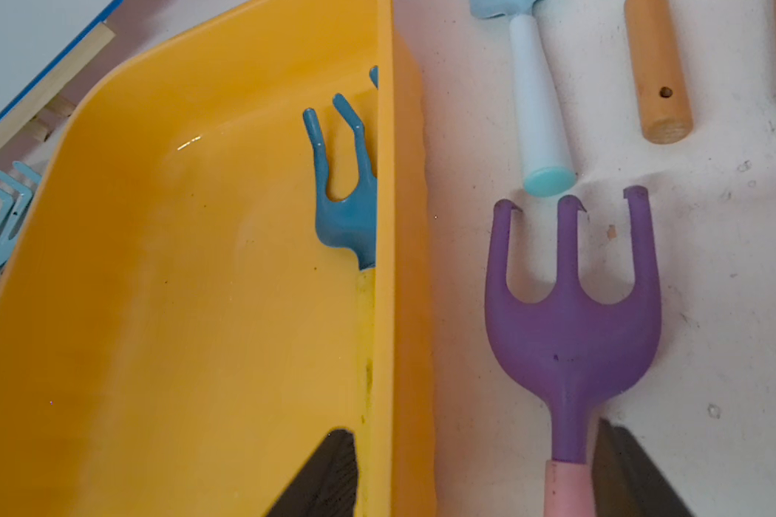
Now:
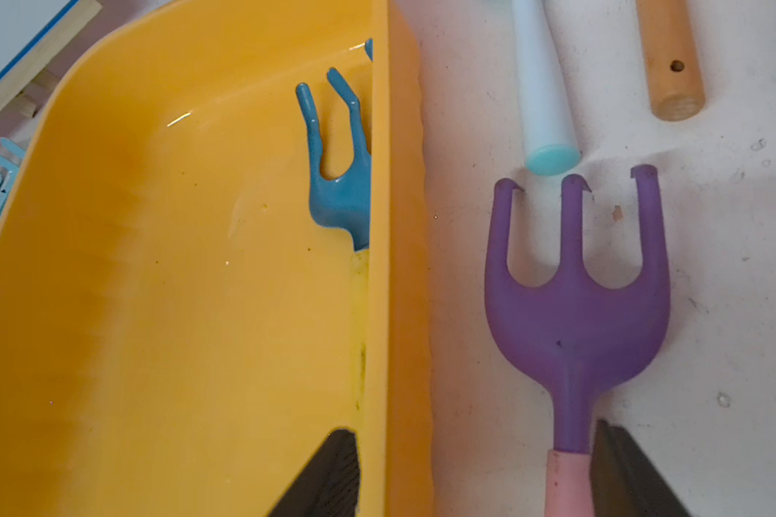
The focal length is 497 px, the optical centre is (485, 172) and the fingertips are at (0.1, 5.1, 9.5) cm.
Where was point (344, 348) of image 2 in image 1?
[350, 364]
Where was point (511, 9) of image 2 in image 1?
[508, 37]
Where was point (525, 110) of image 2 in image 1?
[522, 134]
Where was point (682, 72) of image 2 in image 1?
[670, 98]
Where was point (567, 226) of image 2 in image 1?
[563, 245]
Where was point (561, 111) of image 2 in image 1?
[557, 134]
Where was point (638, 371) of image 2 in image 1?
[631, 384]
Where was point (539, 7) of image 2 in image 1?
[536, 35]
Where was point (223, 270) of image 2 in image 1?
[231, 290]
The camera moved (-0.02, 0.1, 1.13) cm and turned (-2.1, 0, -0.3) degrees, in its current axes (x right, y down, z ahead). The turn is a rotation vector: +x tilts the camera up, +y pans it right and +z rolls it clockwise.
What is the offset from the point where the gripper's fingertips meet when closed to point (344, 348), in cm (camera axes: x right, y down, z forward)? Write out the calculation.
In image 1: (350, 364)
Lens distortion: small
With the camera's turn undone = (350, 364) rotated by (2.1, 0, 0.3) degrees = (351, 343)
Shift in x = 351 − 344 = 7 px, too small to triangulate
Estimated depth ≈ 24.0 cm
Right of the camera ≈ -6.8 cm
Down from the camera ≈ 7.9 cm
Offset = (right, down, depth) − fingertips = (-6.8, 7.9, 24.0) − (0.1, 5.1, 9.5) = (-6.9, 2.8, 14.5) cm
Would the fingertips close on that exact spot? no
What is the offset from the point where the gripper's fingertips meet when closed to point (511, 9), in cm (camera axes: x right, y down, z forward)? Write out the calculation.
In image 1: (508, 37)
Lens distortion: small
With the camera's turn undone = (508, 37) rotated by (2.1, 0, 0.3) degrees = (509, 17)
Shift in y = 17 − 9 = 8 px, too small to triangulate
Estimated depth ≈ 29.6 cm
Right of the camera ≈ 1.5 cm
Down from the camera ≈ -9.1 cm
Offset = (right, down, depth) − fingertips = (1.5, -9.1, 29.6) − (0.1, 5.1, 9.5) = (1.4, -14.2, 20.1) cm
Would the fingertips close on that exact spot? no
